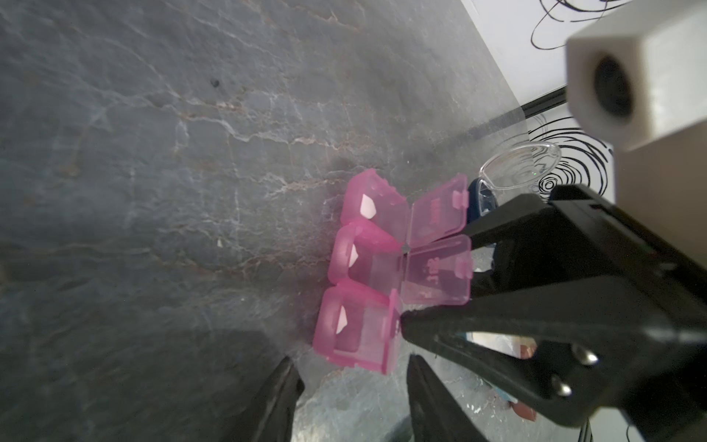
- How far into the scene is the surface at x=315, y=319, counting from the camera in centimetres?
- 11.6 cm.
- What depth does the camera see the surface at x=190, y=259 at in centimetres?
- 8.5 cm.
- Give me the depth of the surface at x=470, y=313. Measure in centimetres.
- 9.8 cm.
